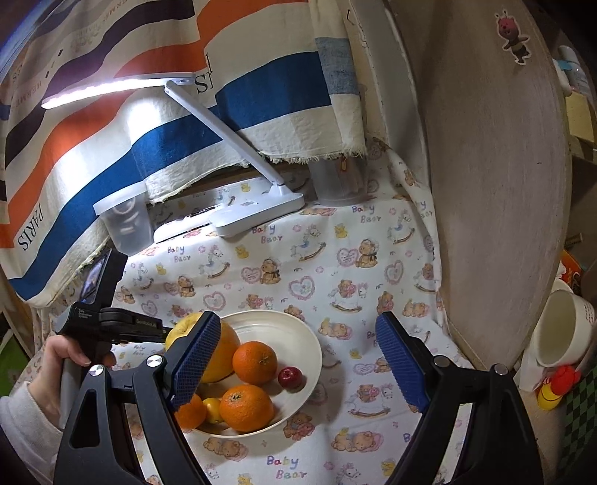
1. If you measured from the camera, how much farther would the small red fruit near (x=290, y=377) be than the small yellow fruit near (x=213, y=409)?
38mm
2. Which of the white desk lamp near (x=258, y=216) and the surface at (x=213, y=169) is at the greater distance from the camera?
the surface at (x=213, y=169)
3. Quick one: depth of the surface at (x=261, y=417)?
161mm
4. What distance separates the bowl near (x=295, y=328) from the camera?
285mm
5. Find which of the surface at (x=284, y=419) and the surface at (x=200, y=89) lies farther from the camera.
the surface at (x=200, y=89)
6. Could you estimate how far the surface at (x=178, y=169) is from the camera?
297mm
